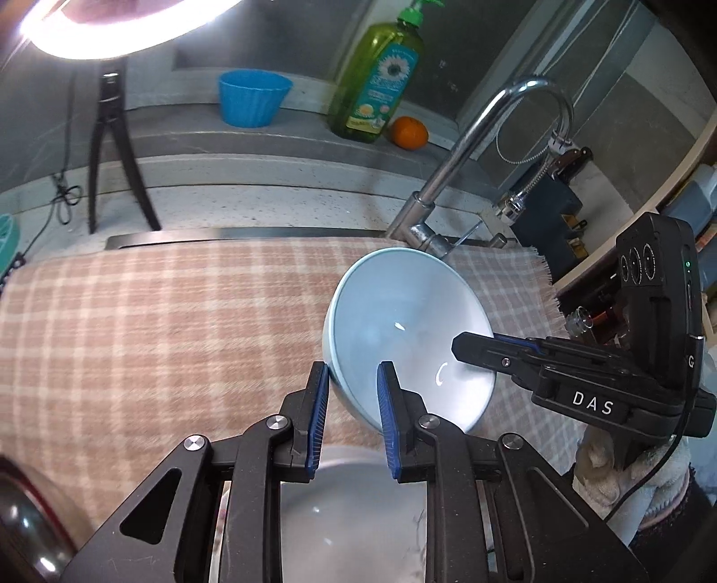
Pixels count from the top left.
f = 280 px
Question: does the spot at pixel (301,67) exceed 70 centimetres in distance from the camera
(yes/no)
Answer: No

Question: Is it the case that the spot at pixel (508,371) is closer to the camera than the spot at pixel (532,137)? (yes/no)
Answer: Yes

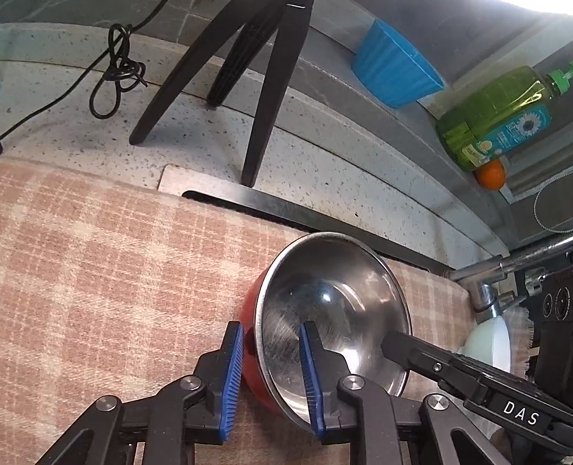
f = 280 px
Question: does the spot at pixel (214,394) exceed 10 centimetres in distance from the camera
(yes/no)
Answer: No

Question: Is it the case that the spot at pixel (406,128) is closer to the camera than the spot at pixel (355,166)? (yes/no)
Answer: Yes

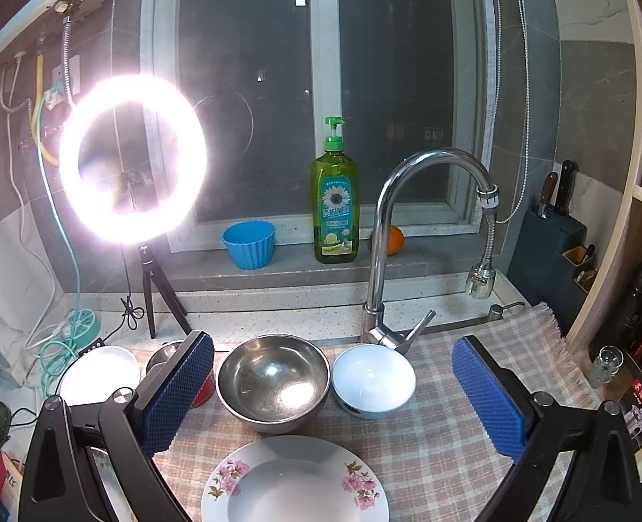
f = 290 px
Question: does the spot at pixel (313,319) exceed 90 centimetres in distance from the camera
(yes/no)
Answer: No

Question: Is it the case that the spot at pixel (346,490) is closer to the camera than the spot at pixel (466,142)? (yes/no)
Answer: Yes

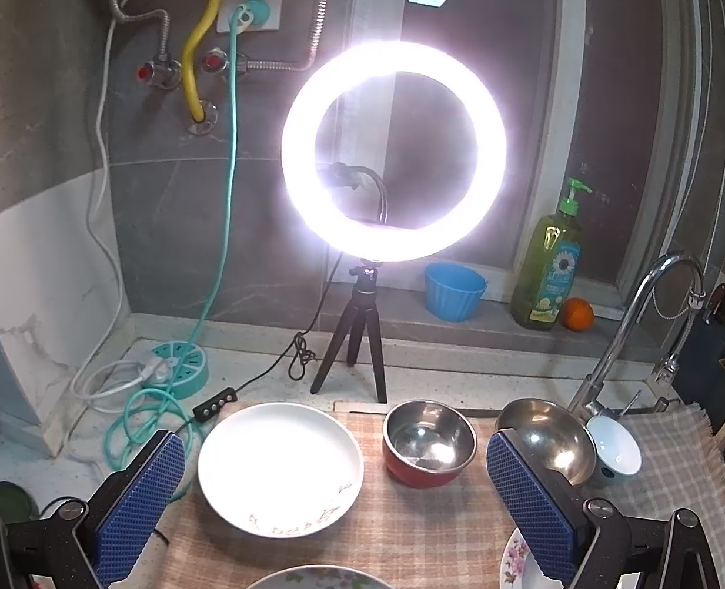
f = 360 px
Question: does the spot at pixel (427,443) exceed 80 centimetres in distance from the camera
(yes/no)
Answer: No

Question: Is it the case that the spot at pixel (212,541) is closer to the camera than the spot at pixel (348,351)? (yes/no)
Answer: Yes

